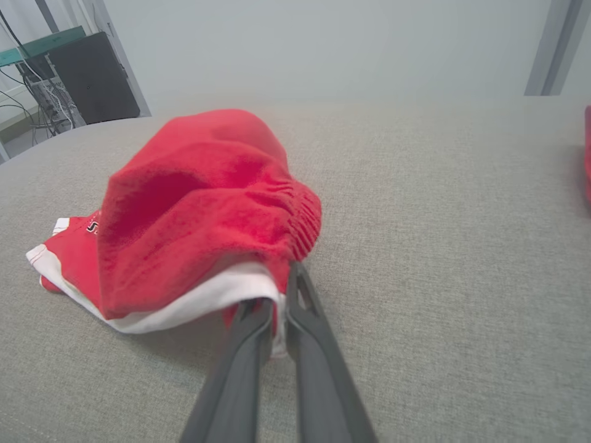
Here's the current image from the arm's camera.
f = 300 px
does the spot at (455, 24) sit closer to the lens than the shorts at (202, 202) does -> no
Please report the distance between the lens and the spot at (412, 47). Give it in m. -> ~0.658 metres
Can you tell if the spot at (587, 424) is more than 0.067 metres away from the camera? -> yes
